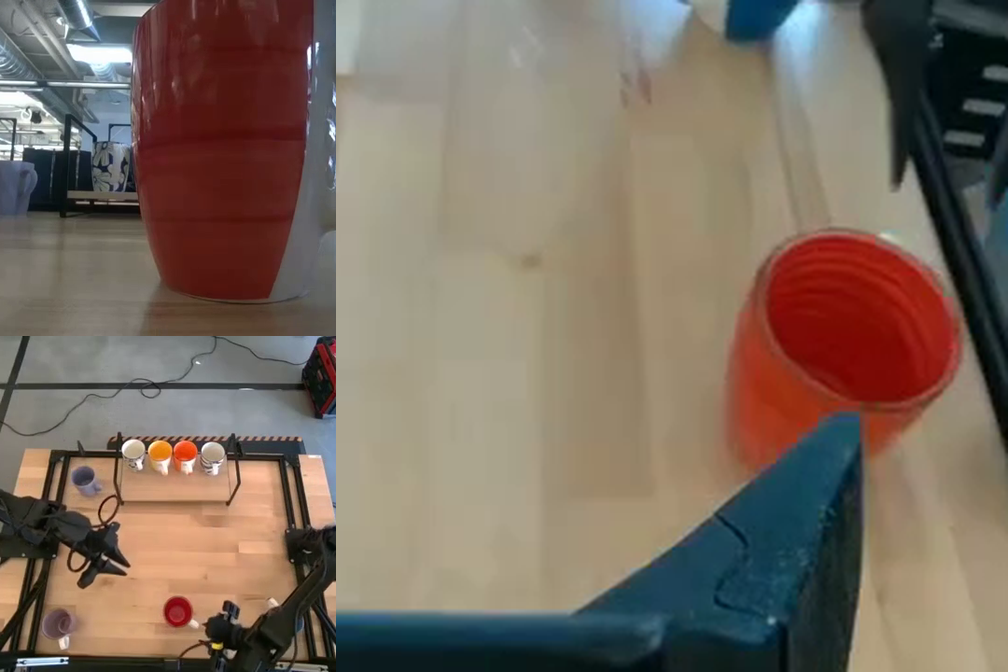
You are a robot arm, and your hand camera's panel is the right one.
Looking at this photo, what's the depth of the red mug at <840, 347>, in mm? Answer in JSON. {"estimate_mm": 380}
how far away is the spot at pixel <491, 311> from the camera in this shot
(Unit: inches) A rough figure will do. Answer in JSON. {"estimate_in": 17}
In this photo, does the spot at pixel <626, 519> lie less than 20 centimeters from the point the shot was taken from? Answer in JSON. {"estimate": false}
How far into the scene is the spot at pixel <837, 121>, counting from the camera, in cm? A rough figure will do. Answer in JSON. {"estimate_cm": 55}
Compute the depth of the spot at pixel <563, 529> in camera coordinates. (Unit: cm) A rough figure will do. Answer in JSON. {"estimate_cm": 37}
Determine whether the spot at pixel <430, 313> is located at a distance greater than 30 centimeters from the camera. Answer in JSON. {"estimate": true}
